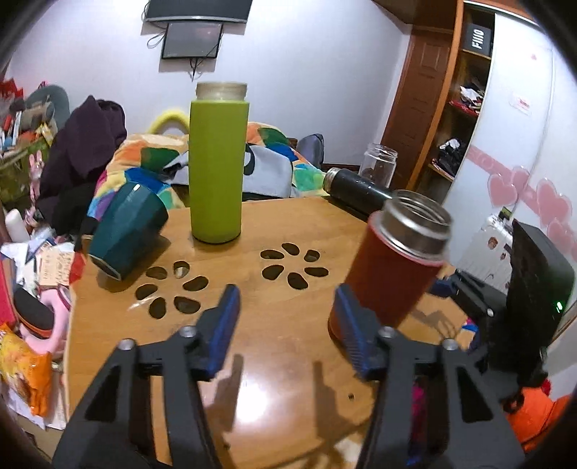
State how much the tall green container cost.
The photo can't show what the green container cost.
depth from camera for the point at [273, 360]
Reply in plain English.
Maybe 15.4cm.
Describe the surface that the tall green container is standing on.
It is standing on a shiny brown wooden tabletop.
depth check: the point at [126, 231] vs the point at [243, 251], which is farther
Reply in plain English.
The point at [243, 251] is further away.
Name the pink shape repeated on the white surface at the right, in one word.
Hearts
